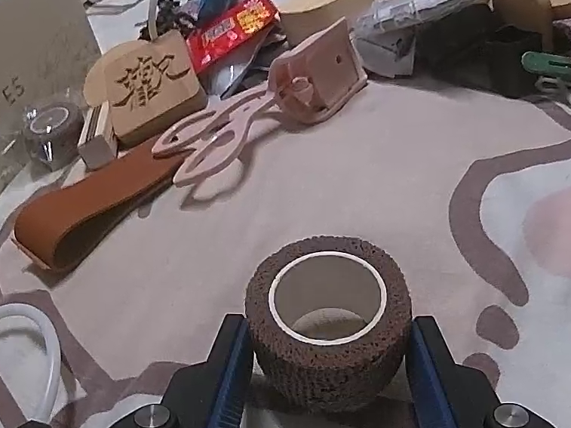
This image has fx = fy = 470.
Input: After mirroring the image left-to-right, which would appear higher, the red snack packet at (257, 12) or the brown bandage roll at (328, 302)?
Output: The red snack packet
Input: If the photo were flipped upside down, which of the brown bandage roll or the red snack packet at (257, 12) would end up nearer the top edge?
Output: The brown bandage roll
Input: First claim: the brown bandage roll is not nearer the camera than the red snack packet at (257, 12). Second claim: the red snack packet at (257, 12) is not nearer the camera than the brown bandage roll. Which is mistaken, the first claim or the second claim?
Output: The first claim
